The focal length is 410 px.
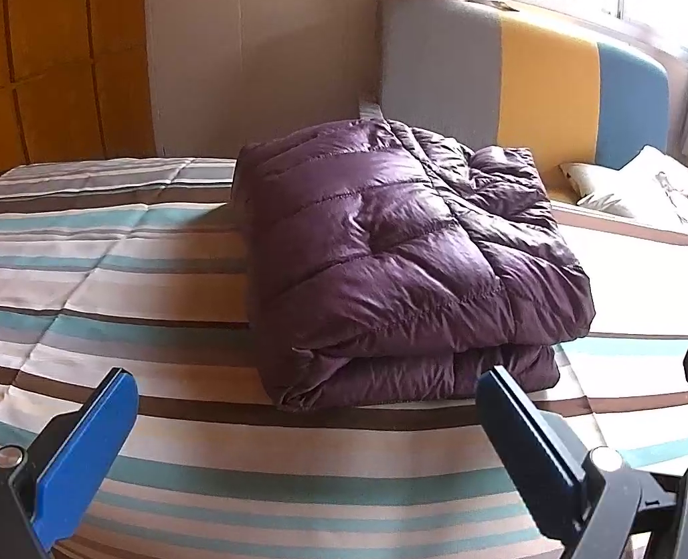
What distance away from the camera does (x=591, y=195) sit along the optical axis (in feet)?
2.82

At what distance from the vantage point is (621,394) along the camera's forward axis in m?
0.31

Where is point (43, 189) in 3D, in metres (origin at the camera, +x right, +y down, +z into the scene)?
(-0.524, -0.154, 0.580)

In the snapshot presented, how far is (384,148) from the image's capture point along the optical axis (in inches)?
16.56

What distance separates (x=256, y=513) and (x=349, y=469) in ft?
0.22

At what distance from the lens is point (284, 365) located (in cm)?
28.5

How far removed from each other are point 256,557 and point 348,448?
0.315 ft

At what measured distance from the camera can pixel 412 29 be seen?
1050 millimetres

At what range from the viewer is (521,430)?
0.296 feet

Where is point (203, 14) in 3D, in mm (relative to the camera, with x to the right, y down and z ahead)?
(-517, -1017, 1294)

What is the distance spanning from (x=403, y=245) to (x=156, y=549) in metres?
0.27

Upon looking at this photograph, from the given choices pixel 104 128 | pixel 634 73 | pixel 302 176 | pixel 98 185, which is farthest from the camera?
pixel 104 128

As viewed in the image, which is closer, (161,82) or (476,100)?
(476,100)

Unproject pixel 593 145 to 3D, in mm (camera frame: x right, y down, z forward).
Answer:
(826, -417, 1127)

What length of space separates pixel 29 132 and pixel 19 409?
1073 millimetres

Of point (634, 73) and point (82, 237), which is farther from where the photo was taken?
point (634, 73)

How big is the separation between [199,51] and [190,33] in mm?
86

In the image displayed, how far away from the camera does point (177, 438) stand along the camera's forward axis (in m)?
0.25

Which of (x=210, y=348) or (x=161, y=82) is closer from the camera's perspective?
(x=210, y=348)

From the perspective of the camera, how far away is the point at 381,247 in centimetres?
31.3

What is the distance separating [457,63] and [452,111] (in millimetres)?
148

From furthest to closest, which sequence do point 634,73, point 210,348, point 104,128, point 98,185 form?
point 104,128 → point 634,73 → point 98,185 → point 210,348

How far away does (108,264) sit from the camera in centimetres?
41.3
